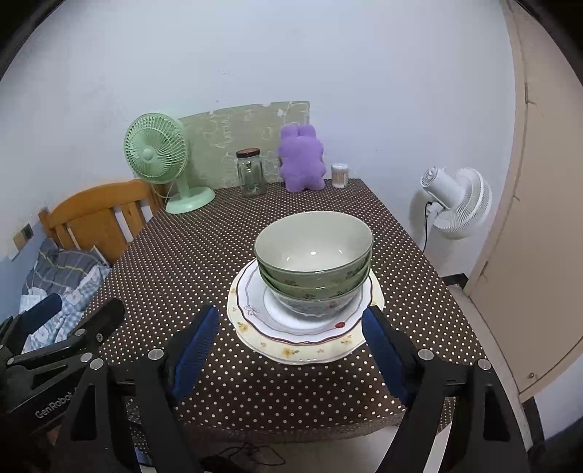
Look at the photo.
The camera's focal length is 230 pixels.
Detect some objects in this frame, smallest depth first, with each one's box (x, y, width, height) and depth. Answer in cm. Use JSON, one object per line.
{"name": "green ceramic bowl", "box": [258, 249, 114, 40], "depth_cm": 18.9}
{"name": "green ceramic bowl", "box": [258, 258, 113, 42], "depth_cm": 19.9}
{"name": "yellow floral plate", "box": [227, 260, 158, 105], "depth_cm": 21.6}
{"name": "white floral bowl", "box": [263, 272, 105, 45], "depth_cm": 21.8}
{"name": "white floral bowl", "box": [254, 211, 119, 77], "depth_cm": 27.9}
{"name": "white plate", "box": [236, 260, 136, 85], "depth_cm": 28.1}
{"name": "green fan", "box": [124, 113, 91, 101], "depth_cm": 46.0}
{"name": "white fan", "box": [420, 167, 72, 72], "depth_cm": 58.3}
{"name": "glass jar", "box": [236, 148, 30, 49], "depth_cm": 59.6}
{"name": "purple plush toy", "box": [278, 124, 48, 68], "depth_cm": 61.7}
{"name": "green board", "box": [180, 102, 129, 87], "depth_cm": 65.4}

